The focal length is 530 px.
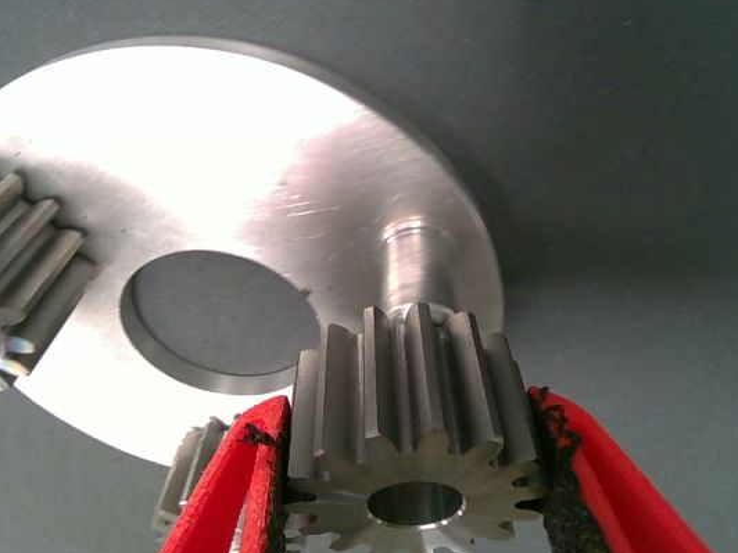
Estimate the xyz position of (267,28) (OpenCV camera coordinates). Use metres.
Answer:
(-0.018, -0.044, 0.092)

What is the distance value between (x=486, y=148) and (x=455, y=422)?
2.16 inches

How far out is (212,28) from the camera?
9.2 centimetres

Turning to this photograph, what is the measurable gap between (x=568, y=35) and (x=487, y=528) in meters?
0.086

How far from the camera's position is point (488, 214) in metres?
0.114

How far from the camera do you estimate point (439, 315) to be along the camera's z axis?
0.317 feet

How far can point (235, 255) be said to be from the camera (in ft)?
0.398

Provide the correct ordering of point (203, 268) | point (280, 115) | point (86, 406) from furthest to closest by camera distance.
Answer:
point (86, 406) → point (203, 268) → point (280, 115)

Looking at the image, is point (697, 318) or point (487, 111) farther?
point (697, 318)

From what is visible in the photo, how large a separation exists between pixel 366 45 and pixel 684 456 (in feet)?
0.524

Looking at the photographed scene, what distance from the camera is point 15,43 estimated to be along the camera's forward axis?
0.305 ft

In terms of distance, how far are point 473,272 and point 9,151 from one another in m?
0.097

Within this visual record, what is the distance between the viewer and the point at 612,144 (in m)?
0.105

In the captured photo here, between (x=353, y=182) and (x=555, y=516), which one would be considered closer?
(x=555, y=516)

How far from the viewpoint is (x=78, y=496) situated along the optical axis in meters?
0.191

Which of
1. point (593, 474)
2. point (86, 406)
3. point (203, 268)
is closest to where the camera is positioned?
point (593, 474)

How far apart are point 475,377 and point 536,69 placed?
0.057 m

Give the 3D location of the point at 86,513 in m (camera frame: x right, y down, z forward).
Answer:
(-0.105, 0.089, 0.198)

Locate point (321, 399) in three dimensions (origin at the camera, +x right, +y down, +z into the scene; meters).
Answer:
(-0.007, 0.019, 0.080)

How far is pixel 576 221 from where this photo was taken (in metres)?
0.115

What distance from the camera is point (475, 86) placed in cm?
9.8

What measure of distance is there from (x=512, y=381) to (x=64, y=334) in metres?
0.109
